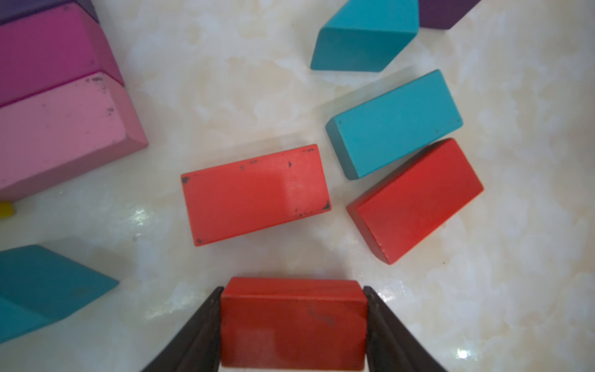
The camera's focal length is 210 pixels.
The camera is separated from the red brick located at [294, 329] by 0.079 m.
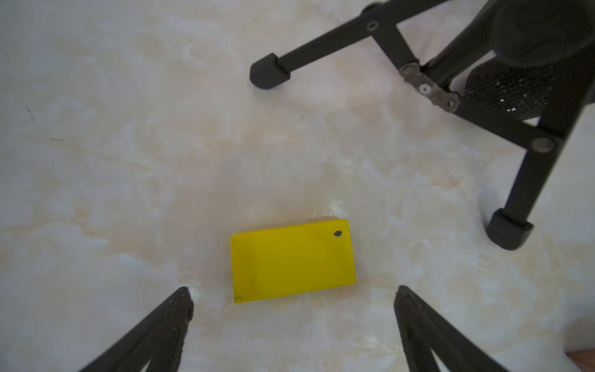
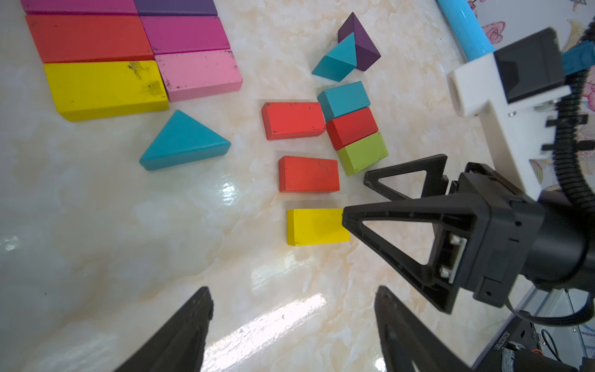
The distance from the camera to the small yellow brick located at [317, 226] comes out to 0.188 m.
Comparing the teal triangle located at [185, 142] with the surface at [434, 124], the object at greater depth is the surface at [434, 124].
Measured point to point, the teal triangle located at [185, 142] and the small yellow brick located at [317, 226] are 0.122 m apart.
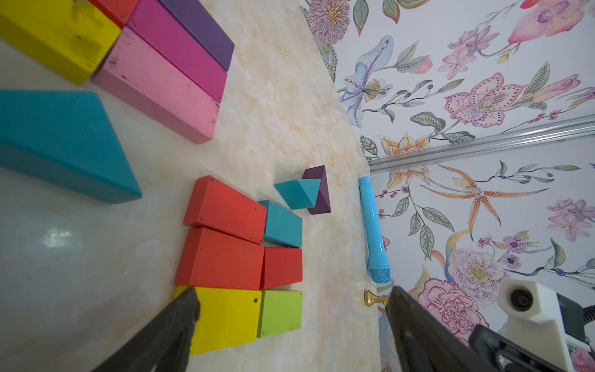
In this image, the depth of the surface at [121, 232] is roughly 0.101 m.
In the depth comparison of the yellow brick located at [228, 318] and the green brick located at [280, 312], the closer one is the yellow brick.
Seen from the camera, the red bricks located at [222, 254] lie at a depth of 0.132 m.
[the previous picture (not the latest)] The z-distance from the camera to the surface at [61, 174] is 0.132 m.
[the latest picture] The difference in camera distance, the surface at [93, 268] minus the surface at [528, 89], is -0.381 m.
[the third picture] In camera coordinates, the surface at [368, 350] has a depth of 0.209 m.
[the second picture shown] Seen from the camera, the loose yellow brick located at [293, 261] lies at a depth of 0.102 m.
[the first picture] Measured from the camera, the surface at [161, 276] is 0.097 m away.
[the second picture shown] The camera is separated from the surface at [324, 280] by 0.103 m.
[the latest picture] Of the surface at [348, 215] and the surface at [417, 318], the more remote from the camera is the surface at [348, 215].
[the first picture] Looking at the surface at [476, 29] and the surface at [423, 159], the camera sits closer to the surface at [423, 159].
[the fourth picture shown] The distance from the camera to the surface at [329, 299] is 0.289 m.
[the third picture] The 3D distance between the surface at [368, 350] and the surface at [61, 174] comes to 0.285 m.
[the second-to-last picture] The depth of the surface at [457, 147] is 0.348 m.
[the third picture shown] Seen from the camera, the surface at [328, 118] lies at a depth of 0.228 m.
